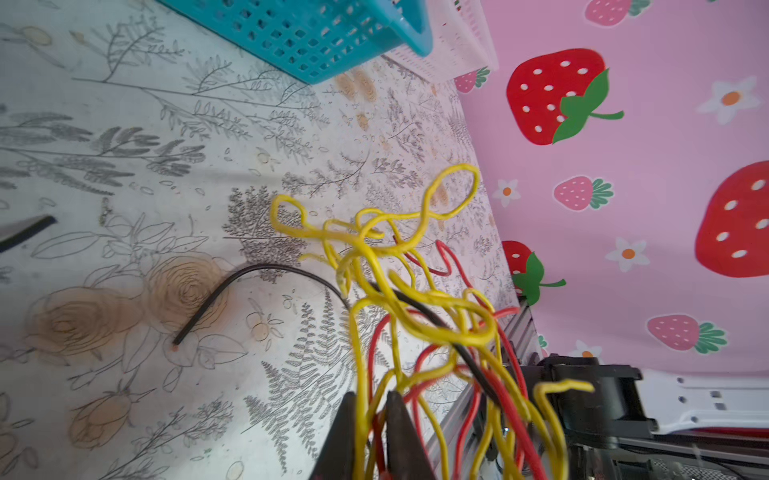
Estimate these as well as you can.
> Which way must the white basket at x=463, y=47 move, left or right in the image, to line up with the gripper?
left
> To reach the white basket at x=463, y=47, which is stationary, would the teal basket at x=313, y=37 move closer to the camera or farther from the camera?
farther
> Tell me: which way should the gripper move sideways to avoid the teal basket at x=313, y=37, left or right?
right
